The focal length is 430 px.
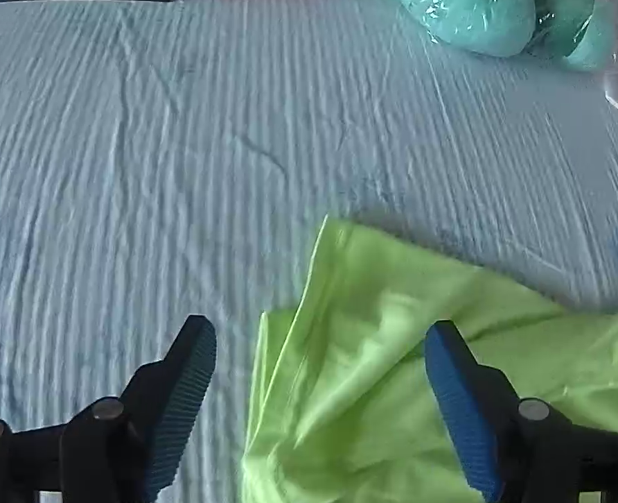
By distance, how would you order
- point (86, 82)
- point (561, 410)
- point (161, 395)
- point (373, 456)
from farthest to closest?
point (86, 82) → point (561, 410) → point (373, 456) → point (161, 395)

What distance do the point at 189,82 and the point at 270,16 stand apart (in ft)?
0.344

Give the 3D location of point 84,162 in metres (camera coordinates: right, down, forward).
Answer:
(-0.149, -0.056, 0.250)

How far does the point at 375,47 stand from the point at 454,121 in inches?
3.79

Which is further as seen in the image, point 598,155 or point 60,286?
point 598,155

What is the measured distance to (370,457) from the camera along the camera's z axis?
21.7 centimetres

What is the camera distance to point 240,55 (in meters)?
0.306

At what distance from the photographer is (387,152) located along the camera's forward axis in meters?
0.299

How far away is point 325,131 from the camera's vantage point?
294mm

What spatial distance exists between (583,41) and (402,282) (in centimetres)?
32.0

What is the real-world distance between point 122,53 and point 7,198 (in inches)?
5.72

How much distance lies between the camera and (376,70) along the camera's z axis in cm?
32.8

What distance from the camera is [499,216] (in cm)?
29.8

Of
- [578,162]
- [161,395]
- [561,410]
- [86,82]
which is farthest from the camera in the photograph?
[578,162]

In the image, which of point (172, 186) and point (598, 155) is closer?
point (172, 186)

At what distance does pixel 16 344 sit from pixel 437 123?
13.29 inches

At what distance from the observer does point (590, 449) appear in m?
0.066

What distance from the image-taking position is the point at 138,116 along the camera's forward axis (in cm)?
27.0

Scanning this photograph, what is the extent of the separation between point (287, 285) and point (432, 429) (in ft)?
0.401

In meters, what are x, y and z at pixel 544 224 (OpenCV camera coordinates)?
(0.190, -0.019, 0.306)

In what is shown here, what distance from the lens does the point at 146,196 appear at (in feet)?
0.823

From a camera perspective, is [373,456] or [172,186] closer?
[373,456]

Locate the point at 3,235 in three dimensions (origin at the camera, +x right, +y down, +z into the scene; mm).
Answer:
(-195, -6, 221)
